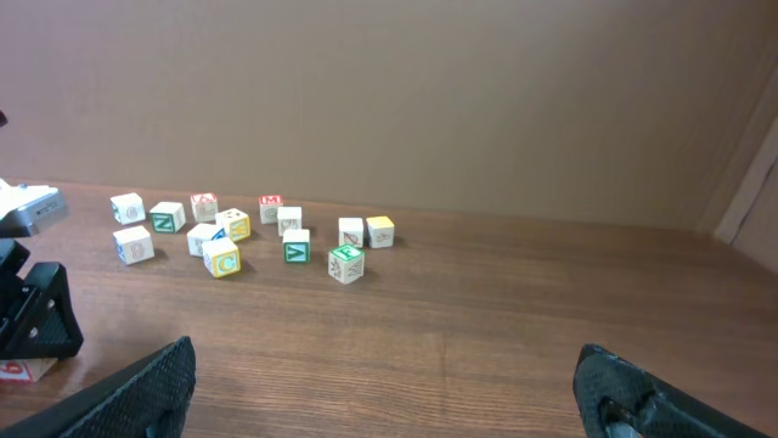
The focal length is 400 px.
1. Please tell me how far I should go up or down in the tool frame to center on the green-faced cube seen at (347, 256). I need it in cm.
The gripper should go 14.7 centimetres down.
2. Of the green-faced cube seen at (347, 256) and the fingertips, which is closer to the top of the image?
The green-faced cube seen at (347, 256) is nearer the top of the image than the fingertips.
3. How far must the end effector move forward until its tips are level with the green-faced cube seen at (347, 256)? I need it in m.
0.306 metres more.
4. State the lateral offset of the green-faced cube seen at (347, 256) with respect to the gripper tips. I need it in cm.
I'd say 4.4 centimetres left.
